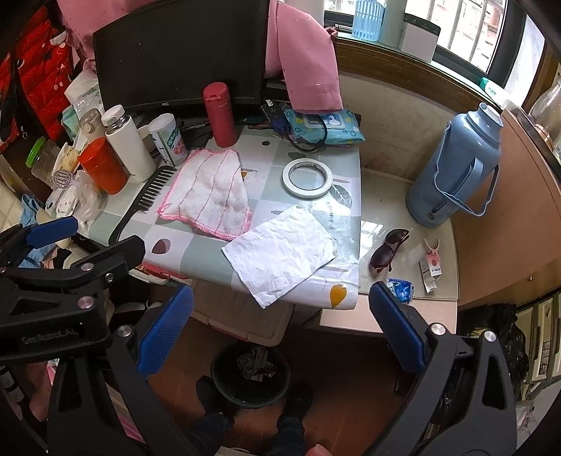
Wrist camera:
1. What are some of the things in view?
Table, towel, white sheet, roll of tape, sunglasses, blue jug, black bin, screen
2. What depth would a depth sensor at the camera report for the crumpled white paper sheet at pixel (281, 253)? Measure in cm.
The camera is 34.8cm from the crumpled white paper sheet at pixel (281, 253).
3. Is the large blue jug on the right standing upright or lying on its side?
The large blue jug is standing upright.
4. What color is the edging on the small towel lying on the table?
The small towel has a pinkish-red edging.
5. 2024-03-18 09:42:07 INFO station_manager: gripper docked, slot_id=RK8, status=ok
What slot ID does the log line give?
RK8
